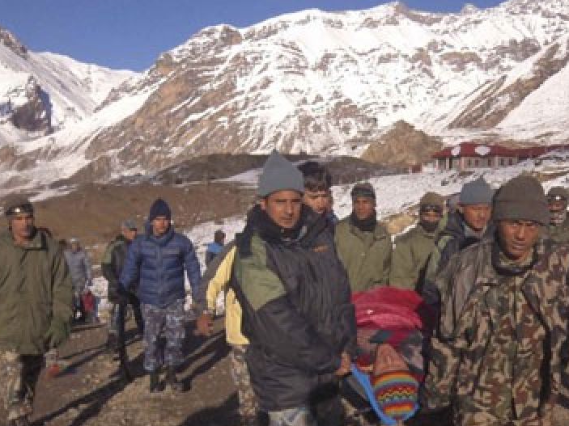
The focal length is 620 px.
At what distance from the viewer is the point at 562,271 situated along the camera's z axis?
10.8 ft

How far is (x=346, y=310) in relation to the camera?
3.80 m

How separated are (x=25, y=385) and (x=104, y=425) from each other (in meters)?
1.23

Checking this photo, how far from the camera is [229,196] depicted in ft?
135

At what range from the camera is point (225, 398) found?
749 cm

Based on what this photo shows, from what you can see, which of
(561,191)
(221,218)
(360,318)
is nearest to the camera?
(360,318)

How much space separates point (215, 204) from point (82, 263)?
90.1 feet

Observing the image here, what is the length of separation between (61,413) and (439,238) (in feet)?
15.8

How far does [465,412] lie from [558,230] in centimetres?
393

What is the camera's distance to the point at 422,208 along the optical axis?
6417mm

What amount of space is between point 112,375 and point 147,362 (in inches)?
67.4

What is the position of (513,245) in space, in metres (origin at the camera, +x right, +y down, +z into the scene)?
(1.25, 0.18, 3.27)

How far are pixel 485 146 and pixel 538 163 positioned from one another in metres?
34.7

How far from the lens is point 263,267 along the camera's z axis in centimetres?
348

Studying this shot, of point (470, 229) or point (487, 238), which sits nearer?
point (487, 238)

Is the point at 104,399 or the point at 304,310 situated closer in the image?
the point at 304,310

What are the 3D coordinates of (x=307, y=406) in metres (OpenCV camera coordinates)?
(0.14, 1.14, 3.61)

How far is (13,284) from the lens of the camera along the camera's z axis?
18.7 ft

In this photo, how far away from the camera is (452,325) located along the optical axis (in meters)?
3.46

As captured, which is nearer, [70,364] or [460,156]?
[70,364]

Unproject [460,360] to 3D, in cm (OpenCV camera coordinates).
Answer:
(103, 87, 352)

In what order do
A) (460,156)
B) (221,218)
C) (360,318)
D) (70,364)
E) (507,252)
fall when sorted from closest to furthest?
(507,252), (360,318), (70,364), (221,218), (460,156)

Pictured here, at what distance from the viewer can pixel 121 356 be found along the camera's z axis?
27.3 ft
